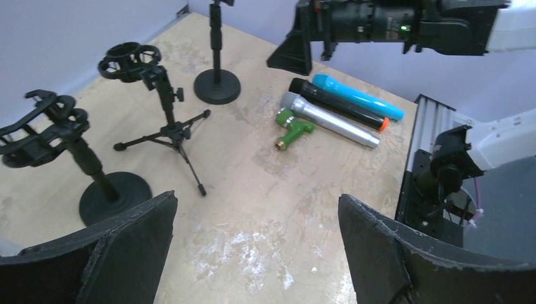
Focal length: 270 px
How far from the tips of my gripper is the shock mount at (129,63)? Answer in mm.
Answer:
361
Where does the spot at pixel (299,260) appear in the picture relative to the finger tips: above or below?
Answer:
below
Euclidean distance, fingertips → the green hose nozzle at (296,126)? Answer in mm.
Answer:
445
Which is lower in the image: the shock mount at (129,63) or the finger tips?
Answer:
the finger tips
